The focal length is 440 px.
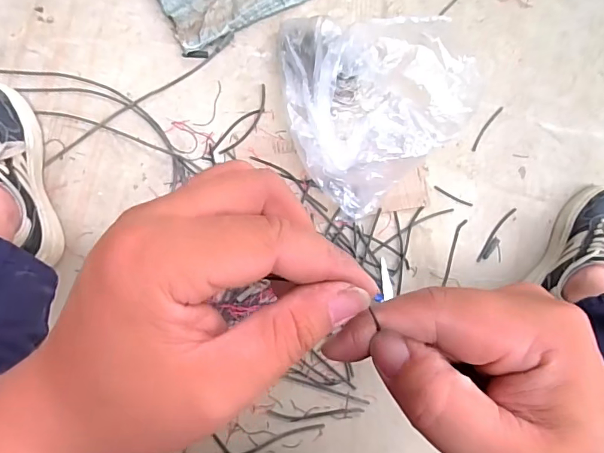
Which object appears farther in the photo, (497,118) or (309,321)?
(497,118)

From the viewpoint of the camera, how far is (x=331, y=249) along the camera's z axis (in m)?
0.148

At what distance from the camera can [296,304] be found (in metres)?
0.143

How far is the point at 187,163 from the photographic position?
66.6cm

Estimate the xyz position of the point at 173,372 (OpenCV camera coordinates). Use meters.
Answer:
(-0.037, 0.043, 0.127)

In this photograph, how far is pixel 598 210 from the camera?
2.241 ft

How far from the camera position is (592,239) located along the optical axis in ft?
2.122

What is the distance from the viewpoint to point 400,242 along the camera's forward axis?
0.691 meters

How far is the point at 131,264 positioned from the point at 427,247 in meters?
0.630

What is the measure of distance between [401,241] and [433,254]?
6.0 cm

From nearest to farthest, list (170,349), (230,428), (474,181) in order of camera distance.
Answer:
(170,349) → (230,428) → (474,181)

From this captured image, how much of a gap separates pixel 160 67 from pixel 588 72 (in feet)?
2.425

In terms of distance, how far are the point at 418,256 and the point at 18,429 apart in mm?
623

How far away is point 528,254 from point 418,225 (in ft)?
0.653

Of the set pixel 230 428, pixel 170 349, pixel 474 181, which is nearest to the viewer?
pixel 170 349

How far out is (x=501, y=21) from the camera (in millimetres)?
763

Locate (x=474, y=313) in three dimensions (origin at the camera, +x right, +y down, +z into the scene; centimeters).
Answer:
(5.9, 3.0, 14.8)

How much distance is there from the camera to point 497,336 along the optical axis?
0.474 feet

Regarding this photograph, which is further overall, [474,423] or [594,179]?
[594,179]

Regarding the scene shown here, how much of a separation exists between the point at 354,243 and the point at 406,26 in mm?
317

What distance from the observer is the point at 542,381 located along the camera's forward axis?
14.1 cm

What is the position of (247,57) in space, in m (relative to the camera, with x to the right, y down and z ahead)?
(-0.088, -0.271, 0.700)

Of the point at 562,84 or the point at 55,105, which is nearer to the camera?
the point at 55,105
